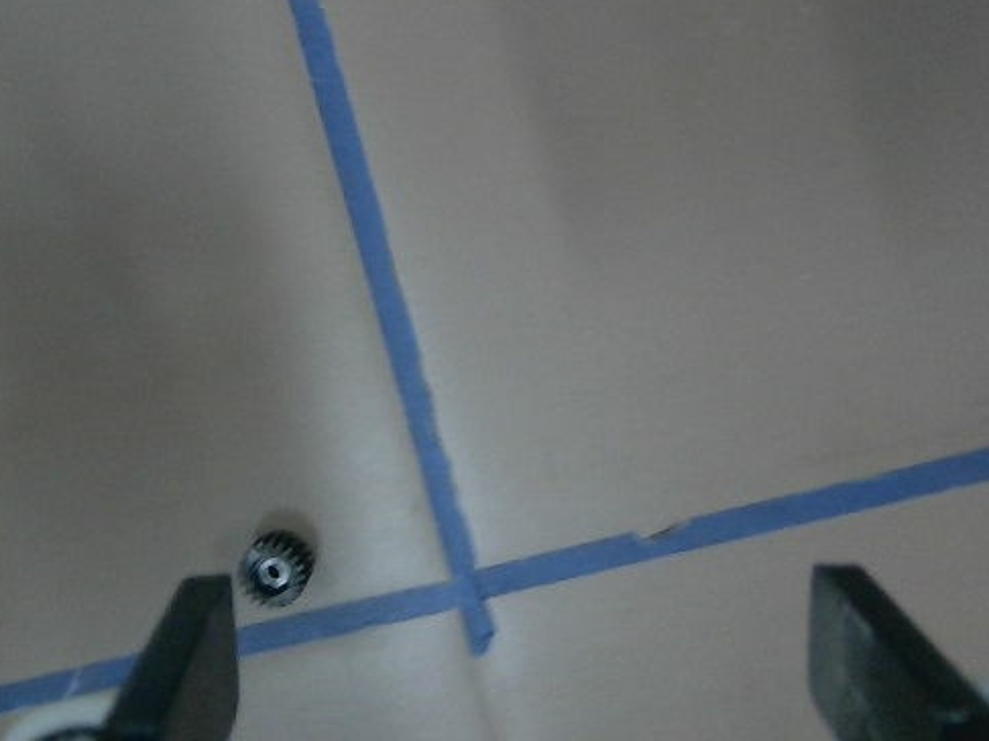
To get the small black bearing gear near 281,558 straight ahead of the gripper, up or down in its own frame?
Down.
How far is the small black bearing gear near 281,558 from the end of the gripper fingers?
About 16 cm.
